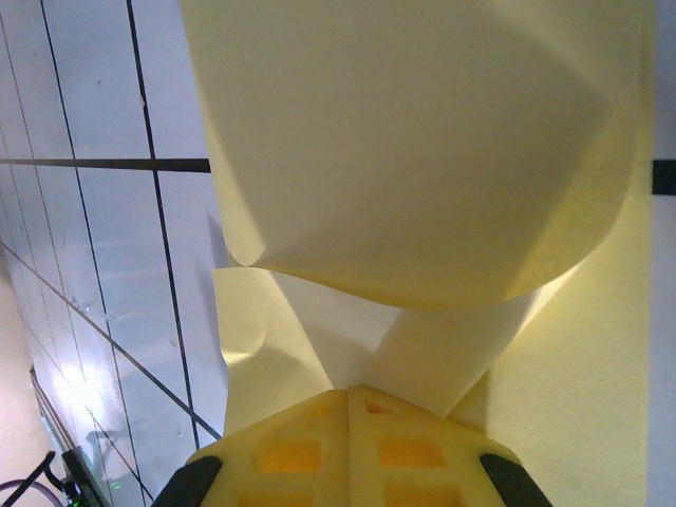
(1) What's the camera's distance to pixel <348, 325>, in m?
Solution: 0.09 m.
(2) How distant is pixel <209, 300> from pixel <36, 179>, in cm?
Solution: 24 cm.
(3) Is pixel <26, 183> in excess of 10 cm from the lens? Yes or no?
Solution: Yes.
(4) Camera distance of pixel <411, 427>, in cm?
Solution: 7 cm.
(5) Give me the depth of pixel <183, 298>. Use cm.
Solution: 15 cm.
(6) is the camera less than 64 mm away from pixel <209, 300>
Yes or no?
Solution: No.
